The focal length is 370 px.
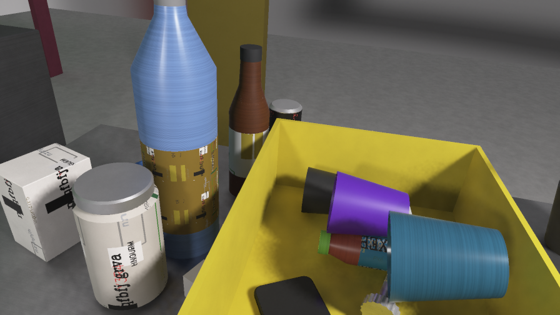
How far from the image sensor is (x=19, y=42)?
1265 millimetres

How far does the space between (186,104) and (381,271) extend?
313 mm

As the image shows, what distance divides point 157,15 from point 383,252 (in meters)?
0.360

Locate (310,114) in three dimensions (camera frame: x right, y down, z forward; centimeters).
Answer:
(21.1, -30.3, 260.6)

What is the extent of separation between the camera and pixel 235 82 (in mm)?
1859

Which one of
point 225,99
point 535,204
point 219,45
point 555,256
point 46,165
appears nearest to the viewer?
point 46,165

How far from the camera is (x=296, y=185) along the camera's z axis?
2.048ft

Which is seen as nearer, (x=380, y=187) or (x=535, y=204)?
(x=380, y=187)

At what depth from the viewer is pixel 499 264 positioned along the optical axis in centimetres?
32.2

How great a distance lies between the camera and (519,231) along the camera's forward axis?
0.387m

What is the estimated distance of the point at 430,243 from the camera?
0.333 m

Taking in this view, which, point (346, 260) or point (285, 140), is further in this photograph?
point (285, 140)

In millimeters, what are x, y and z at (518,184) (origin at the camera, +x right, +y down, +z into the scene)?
(1248, 142, 1957)

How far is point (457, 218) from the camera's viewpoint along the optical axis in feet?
1.866

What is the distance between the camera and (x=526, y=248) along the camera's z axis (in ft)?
1.212

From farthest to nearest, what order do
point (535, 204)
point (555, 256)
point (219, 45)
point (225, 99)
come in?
point (225, 99)
point (219, 45)
point (535, 204)
point (555, 256)

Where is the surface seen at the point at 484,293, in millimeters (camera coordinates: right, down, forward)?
(181, 120, 330)

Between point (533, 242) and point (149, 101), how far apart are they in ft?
1.305

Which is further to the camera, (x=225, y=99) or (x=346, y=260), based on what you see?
(x=225, y=99)

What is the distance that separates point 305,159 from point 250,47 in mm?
196

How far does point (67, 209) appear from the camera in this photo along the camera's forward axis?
456mm

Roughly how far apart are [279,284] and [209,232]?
0.111m

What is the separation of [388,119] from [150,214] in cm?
243.4
